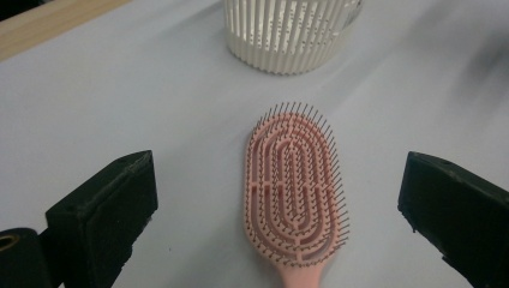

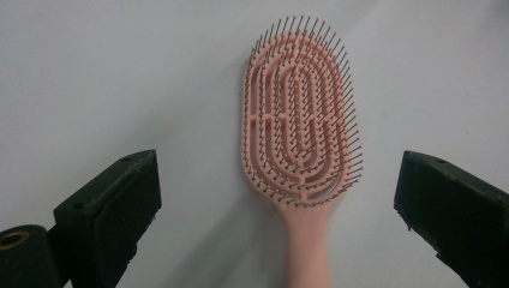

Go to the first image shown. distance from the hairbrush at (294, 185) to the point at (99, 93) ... 0.199 metres
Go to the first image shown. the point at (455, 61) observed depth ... 0.299 metres
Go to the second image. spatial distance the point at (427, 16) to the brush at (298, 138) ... 0.171 metres
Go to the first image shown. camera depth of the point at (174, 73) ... 0.262 metres
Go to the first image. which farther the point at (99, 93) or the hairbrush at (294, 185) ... the point at (99, 93)
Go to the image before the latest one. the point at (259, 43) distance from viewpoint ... 0.239 metres
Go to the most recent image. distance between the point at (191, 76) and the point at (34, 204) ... 0.128 metres
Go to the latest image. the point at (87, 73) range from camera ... 0.185 metres
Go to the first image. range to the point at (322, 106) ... 0.253 metres
